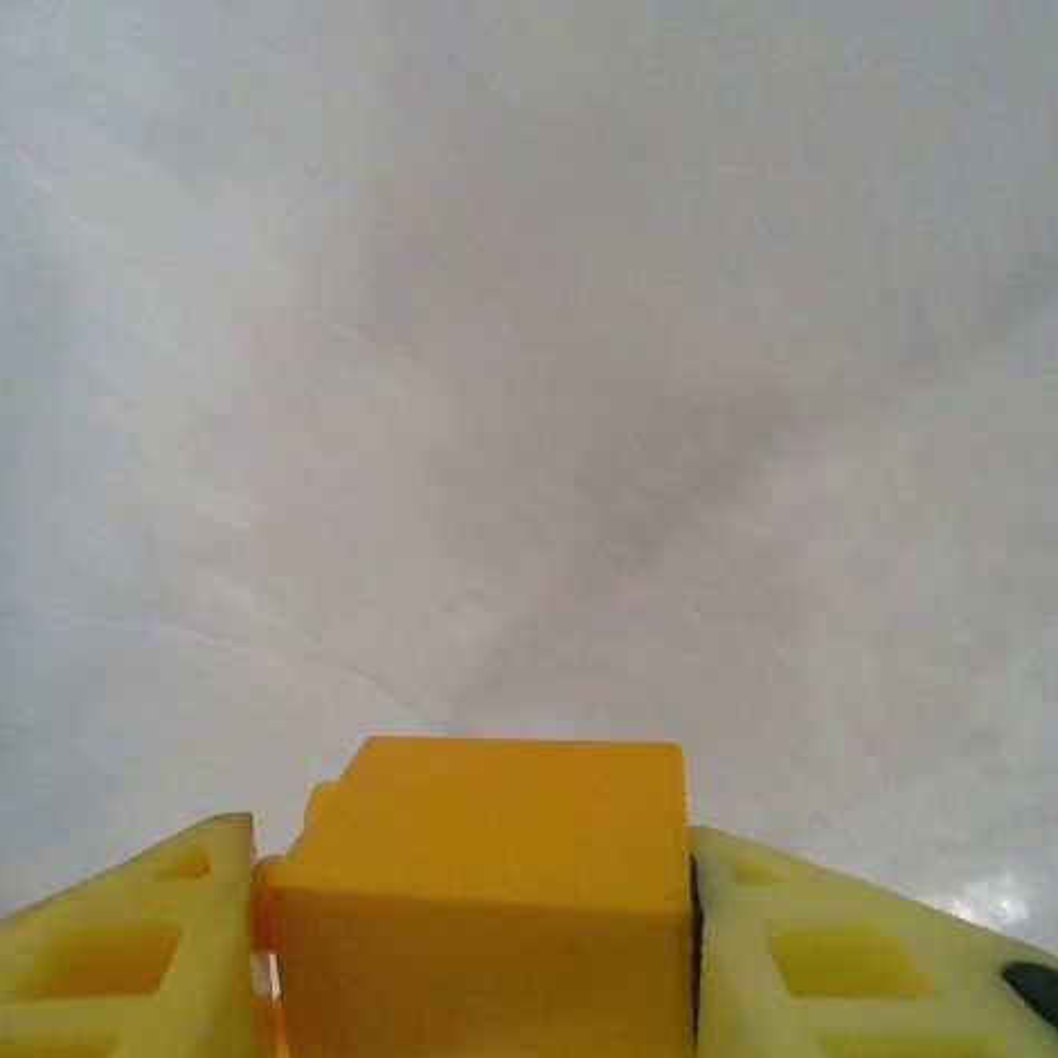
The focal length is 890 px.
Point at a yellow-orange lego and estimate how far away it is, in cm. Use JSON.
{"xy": [482, 894], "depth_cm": 7.6}
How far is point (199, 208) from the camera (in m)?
0.172
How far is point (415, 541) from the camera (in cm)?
17.0
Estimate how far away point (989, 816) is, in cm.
15.2
